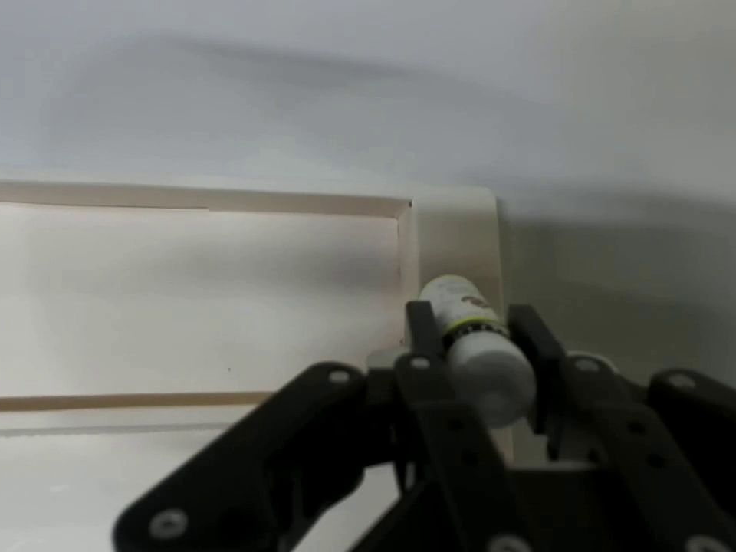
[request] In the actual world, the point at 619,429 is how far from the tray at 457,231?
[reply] 14.3cm
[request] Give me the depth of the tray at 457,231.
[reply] 23.2cm
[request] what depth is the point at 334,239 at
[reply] 24.7cm
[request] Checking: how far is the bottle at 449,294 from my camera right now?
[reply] 17.9cm
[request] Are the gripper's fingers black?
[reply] Yes, they are black.
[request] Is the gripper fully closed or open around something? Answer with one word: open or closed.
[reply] Open
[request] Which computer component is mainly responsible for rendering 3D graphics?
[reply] The graphics card (GPU)
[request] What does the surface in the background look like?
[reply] It is a plain, smooth, whitish surface with soft shadows.
